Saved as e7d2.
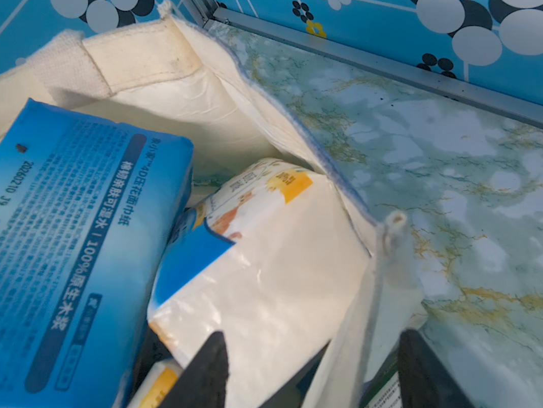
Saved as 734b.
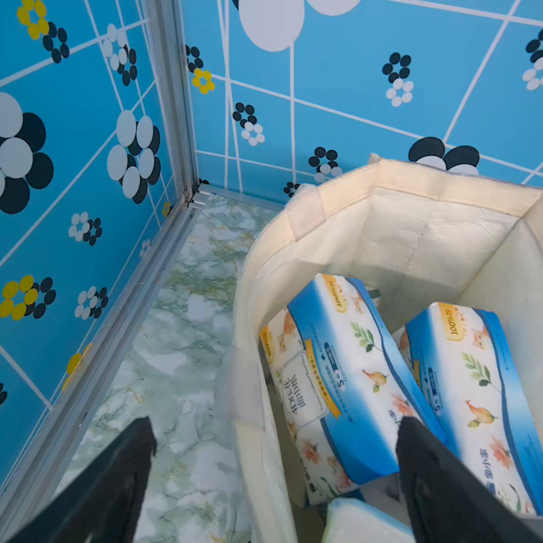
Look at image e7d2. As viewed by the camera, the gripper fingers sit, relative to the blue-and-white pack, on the right.
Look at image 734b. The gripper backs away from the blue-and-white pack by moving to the left.
